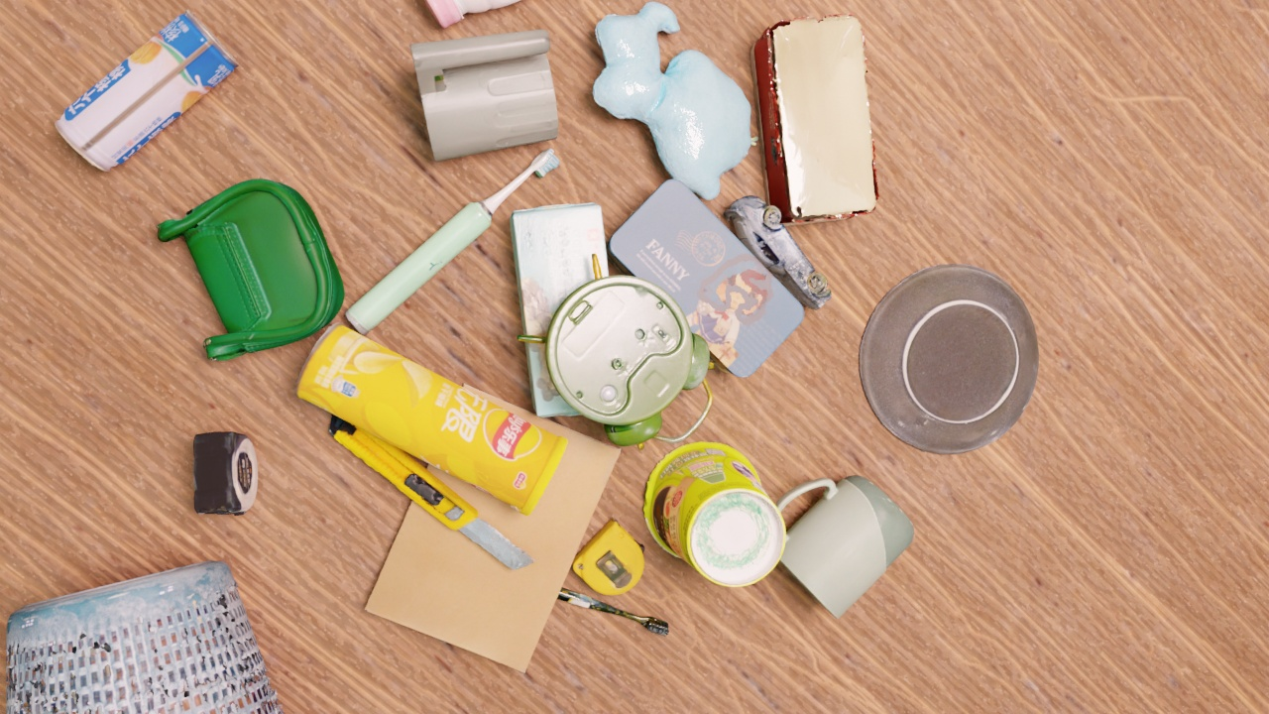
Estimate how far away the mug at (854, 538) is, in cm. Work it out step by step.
Opposite edges: (788, 492), (877, 580)
Physical size: about 11.1 cm
Size in the image = sqrt((877 - 788)^2 + (580 - 492)^2) = 125 px
Focal length: about 910 px
Depth = focal length * physical size / size in the image = 910 * 11.1 / 125 = 80.8 cm
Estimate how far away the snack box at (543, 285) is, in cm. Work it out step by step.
Opposite edges: (551, 206), (576, 416)
Physical size: about 17.9 cm
Size in the image = sqrt((576 - 551)^2 + (416 - 206)^2) = 211 px
Depth = focal length * physical size / size in the image = 910 * 17.9 / 211 = 77.2 cm
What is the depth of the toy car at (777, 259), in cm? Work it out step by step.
Opposite edges: (736, 200), (828, 300)
Physical size: about 11.9 cm
Size in the image = sqrt((828 - 736)^2 + (300 - 200)^2) = 136 px
Depth = focal length * physical size / size in the image = 910 * 11.9 / 136 = 79.6 cm
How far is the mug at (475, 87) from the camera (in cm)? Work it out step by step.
Opposite edges: (421, 103), (554, 86)
Physical size: about 10.5 cm
Size in the image = sqrt((554 - 421)^2 + (103 - 86)^2) = 134 px
Depth = focal length * physical size / size in the image = 910 * 10.5 / 134 = 71.3 cm
